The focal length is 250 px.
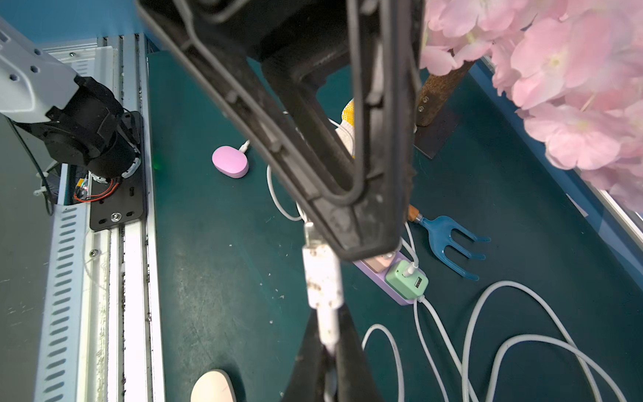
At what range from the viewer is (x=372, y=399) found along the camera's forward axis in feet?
0.21

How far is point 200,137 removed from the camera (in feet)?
1.51

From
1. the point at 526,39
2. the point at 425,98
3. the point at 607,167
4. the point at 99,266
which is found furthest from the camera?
the point at 425,98

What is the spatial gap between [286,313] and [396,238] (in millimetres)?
336

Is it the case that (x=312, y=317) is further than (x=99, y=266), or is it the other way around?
(x=99, y=266)

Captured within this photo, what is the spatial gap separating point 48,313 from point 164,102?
0.35m

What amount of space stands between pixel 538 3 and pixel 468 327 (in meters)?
0.38

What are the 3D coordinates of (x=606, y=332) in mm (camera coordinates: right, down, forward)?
(437, 187, 391)

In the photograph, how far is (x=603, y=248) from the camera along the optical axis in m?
0.45

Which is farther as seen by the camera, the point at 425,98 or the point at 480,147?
the point at 480,147

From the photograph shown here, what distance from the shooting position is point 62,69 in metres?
0.26

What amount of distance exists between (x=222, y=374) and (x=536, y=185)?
24.13 inches

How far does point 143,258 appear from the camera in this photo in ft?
1.23

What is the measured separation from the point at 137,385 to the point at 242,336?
0.12 meters

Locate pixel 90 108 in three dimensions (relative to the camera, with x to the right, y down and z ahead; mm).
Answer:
(-278, -104, 295)

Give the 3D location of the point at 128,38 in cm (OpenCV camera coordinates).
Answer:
(-43.7, -34.3, 53.9)

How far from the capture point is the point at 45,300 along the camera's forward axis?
343mm

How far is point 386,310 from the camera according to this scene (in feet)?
1.23

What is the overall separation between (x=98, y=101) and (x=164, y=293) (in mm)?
247

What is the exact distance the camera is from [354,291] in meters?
0.38

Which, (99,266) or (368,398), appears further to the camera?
(99,266)

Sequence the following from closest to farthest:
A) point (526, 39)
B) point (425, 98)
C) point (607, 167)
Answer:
point (526, 39), point (607, 167), point (425, 98)

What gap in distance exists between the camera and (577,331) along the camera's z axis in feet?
1.27
